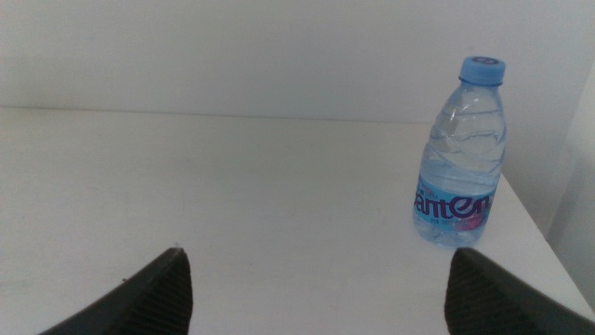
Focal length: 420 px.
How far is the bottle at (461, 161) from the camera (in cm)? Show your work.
Actual size ≈ 16.5 cm
Edge pixels: (442, 245), (486, 57)
Apparent size = √((486 − 442)² + (245 − 57)²) = 193 px
Distance from the camera = focal length × actual size ÷ apparent size = 420 × 16.5 ÷ 193 = 35.9 cm
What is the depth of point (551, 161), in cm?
66.0
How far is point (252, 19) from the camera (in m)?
0.575
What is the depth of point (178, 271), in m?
0.106
